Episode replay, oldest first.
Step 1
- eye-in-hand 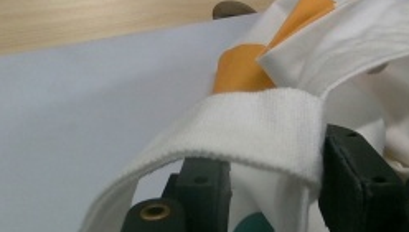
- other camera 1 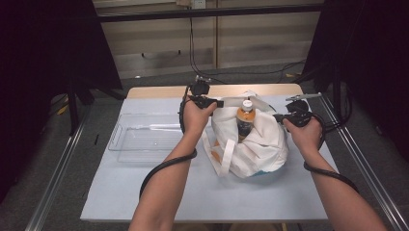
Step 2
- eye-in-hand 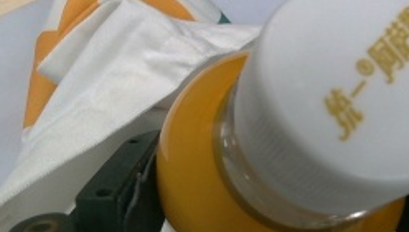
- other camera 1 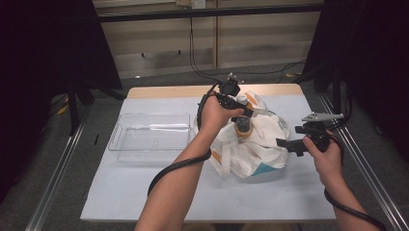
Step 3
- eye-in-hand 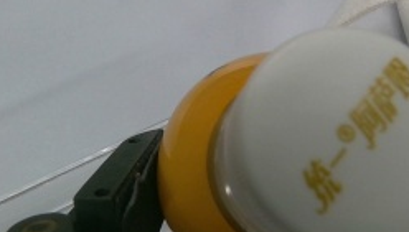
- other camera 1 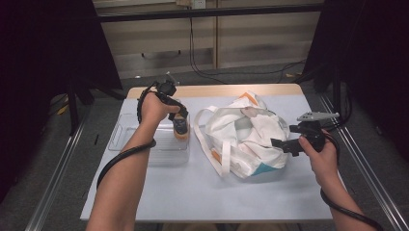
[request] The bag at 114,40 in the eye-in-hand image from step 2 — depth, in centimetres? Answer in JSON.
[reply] {"estimate_cm": 17.4}
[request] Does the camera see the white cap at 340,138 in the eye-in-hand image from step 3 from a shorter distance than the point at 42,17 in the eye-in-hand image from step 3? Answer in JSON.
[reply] {"estimate": true}
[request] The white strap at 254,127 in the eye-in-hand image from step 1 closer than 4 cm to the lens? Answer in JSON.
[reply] {"estimate": false}
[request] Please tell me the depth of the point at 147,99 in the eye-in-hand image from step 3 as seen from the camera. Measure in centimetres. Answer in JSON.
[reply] {"estimate_cm": 22.1}
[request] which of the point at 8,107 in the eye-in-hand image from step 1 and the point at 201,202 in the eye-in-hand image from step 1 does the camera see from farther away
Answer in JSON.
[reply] {"estimate": "point at 8,107 in the eye-in-hand image from step 1"}
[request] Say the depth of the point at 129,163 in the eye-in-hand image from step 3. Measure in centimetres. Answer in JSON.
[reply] {"estimate_cm": 8.4}
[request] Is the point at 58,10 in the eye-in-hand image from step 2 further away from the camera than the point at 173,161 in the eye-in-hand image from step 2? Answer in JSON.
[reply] {"estimate": true}
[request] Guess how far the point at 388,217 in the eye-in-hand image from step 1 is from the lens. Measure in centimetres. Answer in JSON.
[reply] {"estimate_cm": 6.9}
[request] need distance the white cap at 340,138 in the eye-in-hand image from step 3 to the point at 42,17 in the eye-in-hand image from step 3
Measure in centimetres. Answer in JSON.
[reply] {"estimate_cm": 22.4}
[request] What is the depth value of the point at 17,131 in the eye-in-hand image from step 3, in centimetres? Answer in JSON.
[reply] {"estimate_cm": 21.6}
